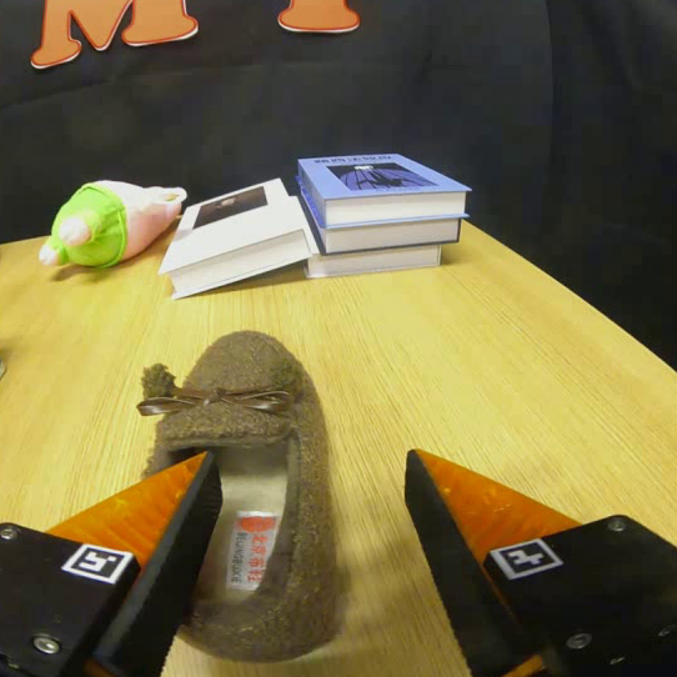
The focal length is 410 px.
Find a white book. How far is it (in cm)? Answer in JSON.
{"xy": [244, 235], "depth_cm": 43.5}
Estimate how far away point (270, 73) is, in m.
0.675
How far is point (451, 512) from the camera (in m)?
0.095
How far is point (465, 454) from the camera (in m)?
0.207
